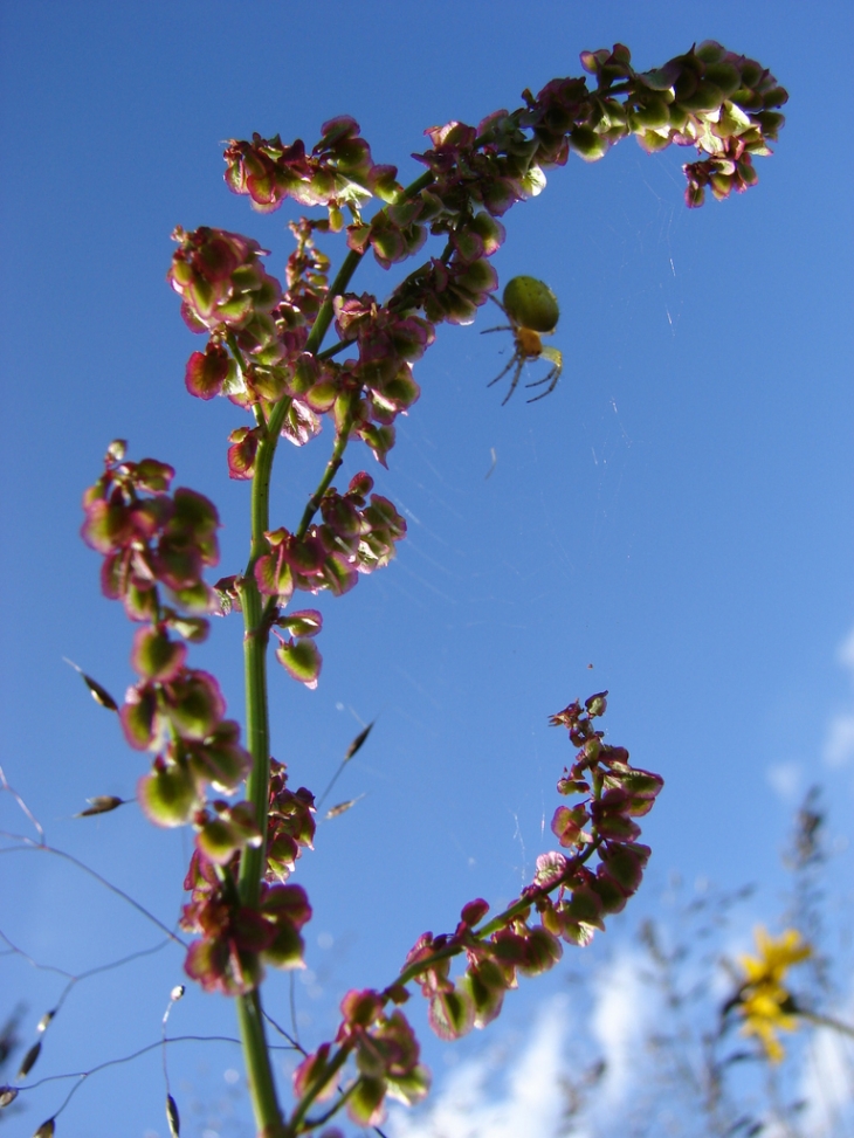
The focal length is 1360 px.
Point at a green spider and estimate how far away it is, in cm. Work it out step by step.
Location: (529, 331)
Opposite edges: (525, 276), (534, 402)
Apparent size = √((534 - 525)² + (402 - 276)²) = 126 px
Actual size ≈ 1.0 cm
Depth = focal length · actual size / apparent size = 1360 · 1.0 / 126 = 10.8 cm
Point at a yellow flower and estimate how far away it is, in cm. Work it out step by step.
Location: (770, 988)
Opposite edges: (771, 1061), (786, 929)
Apparent size = √((786 - 771)² + (1061 - 929)²) = 133 px
Actual size ≈ 2.0 cm
Depth = focal length · actual size / apparent size = 1360 · 2.0 / 133 = 20.5 cm
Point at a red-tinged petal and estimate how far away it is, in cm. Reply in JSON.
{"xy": [194, 704], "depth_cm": 8.1}
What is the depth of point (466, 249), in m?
0.104
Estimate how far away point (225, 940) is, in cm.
8.1
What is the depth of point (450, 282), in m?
0.104
